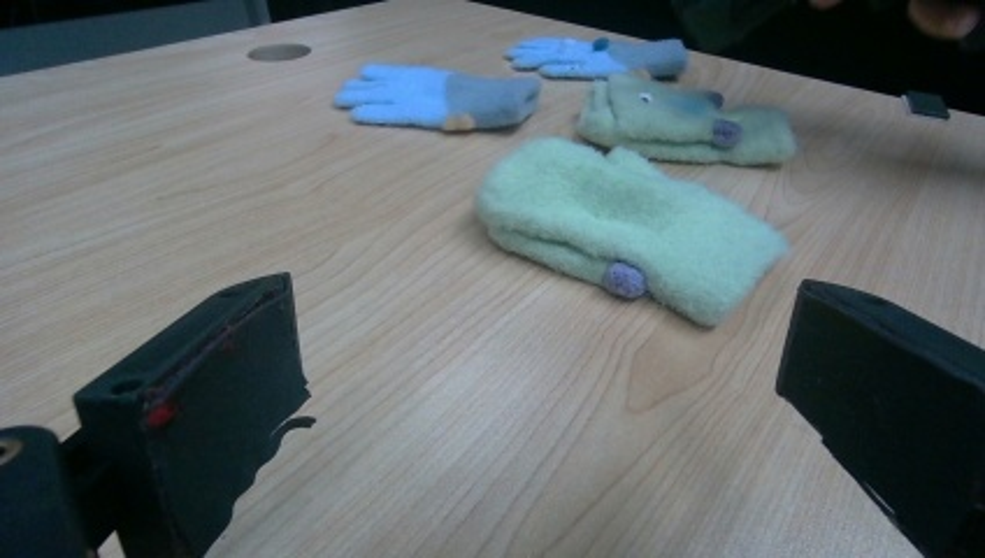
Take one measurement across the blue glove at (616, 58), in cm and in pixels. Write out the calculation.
Physical size ≈ 13.5 cm
Edges: (507, 58), (686, 58)
Apparent size = 686 - 507 = 179 px
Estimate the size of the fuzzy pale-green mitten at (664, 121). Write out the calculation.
Physical size ≈ 11.5 cm
Edges: (583, 104), (795, 149)
Apparent size = √((795 - 583)² + (149 - 104)²) = 217 px
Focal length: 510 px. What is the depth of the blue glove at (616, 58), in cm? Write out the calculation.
Depth = focal length · physical size / apparent size = 510 · 13.5 / 179 = 38.5 cm
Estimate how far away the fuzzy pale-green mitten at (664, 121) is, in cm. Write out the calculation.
Depth = focal length · physical size / apparent size = 510 · 11.5 / 217 = 27.0 cm
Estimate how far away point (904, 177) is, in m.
0.273
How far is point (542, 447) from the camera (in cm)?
14.2
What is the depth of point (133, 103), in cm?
32.7
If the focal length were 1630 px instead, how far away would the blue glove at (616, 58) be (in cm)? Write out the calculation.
Depth = focal length · physical size / apparent size = 1630 · 13.5 / 179 = 122.9 cm
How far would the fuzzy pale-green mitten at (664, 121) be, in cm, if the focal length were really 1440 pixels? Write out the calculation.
Depth = focal length · physical size / apparent size = 1440 · 11.5 / 217 = 76.3 cm
